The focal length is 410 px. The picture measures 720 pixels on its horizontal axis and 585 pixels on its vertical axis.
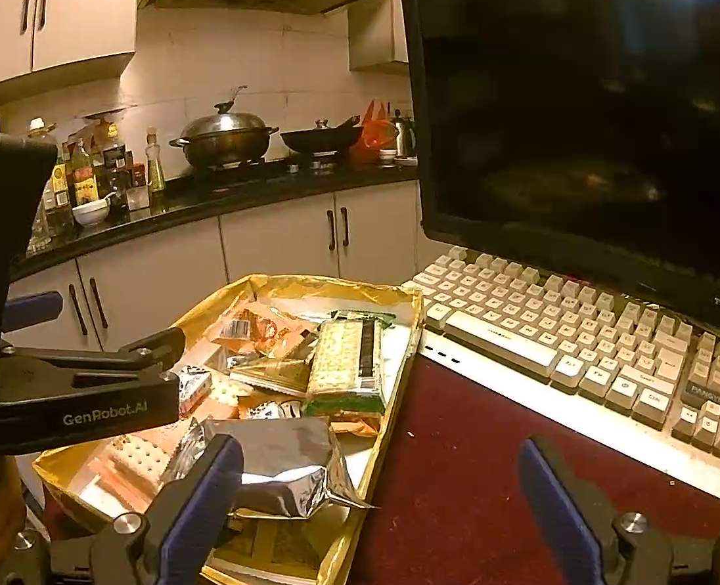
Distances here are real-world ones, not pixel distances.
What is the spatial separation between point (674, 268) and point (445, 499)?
29.4 cm

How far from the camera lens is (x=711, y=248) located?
255 millimetres

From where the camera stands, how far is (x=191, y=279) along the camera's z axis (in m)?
0.99

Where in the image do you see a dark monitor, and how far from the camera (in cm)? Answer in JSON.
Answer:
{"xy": [645, 84], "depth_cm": 25.0}

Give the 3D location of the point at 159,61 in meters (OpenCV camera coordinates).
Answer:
(-0.742, -0.868, 1.183)

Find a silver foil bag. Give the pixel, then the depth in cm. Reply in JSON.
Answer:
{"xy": [284, 463], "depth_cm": 16.3}

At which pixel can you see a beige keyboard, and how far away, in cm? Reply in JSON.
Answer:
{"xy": [613, 346], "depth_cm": 28.3}

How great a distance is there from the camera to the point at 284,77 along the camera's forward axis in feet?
5.07

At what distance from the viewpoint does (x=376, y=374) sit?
25.2 centimetres

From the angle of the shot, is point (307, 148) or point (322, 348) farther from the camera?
point (307, 148)

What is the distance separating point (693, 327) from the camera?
10.88 inches

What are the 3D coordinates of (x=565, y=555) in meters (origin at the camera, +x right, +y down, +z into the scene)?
(0.047, 0.059, 0.069)

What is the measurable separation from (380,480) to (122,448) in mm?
165

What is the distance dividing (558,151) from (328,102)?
159.9cm

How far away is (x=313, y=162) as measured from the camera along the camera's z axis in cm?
133.9

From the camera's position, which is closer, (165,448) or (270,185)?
(165,448)

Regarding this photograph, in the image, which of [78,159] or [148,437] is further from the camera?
[78,159]

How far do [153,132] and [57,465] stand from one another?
49.06 inches

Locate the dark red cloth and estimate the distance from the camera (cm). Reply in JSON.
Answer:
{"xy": [449, 542], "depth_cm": 17.7}

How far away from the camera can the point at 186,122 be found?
132.6 cm

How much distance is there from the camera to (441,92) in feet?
1.35
